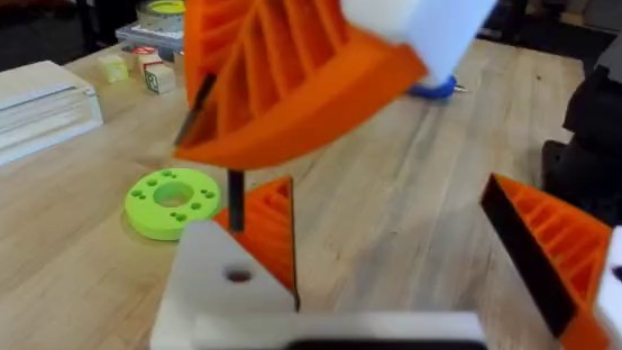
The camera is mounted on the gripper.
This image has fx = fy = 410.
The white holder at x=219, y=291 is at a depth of ten centimetres.
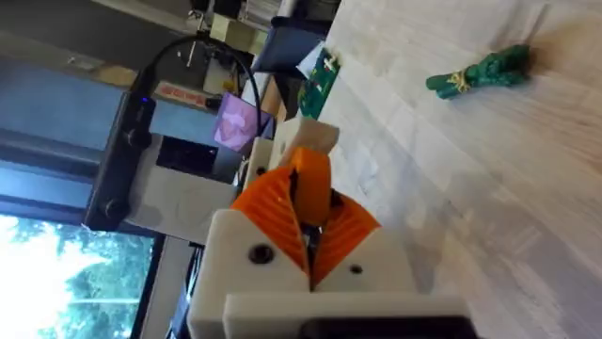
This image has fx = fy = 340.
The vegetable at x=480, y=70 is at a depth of thirty-one centimetres.
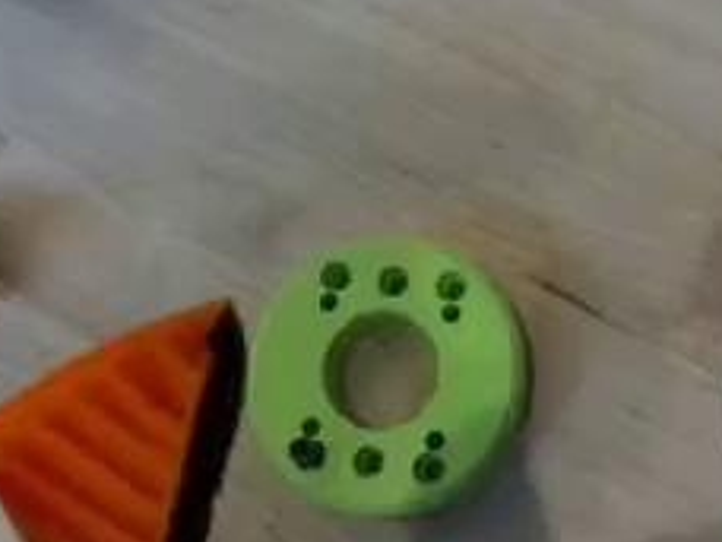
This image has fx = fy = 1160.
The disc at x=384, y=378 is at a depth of thirty-eight centimetres.
